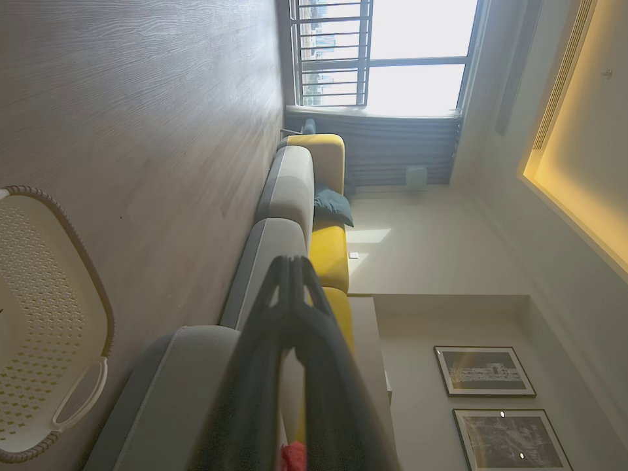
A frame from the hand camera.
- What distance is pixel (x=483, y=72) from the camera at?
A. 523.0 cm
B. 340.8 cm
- B
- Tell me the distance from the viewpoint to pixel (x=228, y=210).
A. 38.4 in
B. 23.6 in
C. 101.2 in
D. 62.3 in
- D
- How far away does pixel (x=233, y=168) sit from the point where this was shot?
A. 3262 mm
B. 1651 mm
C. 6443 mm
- B
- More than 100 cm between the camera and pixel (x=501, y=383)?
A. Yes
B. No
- A
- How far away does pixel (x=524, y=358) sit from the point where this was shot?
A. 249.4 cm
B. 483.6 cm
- A
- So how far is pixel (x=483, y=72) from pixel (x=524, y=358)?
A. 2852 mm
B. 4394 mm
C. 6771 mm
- A
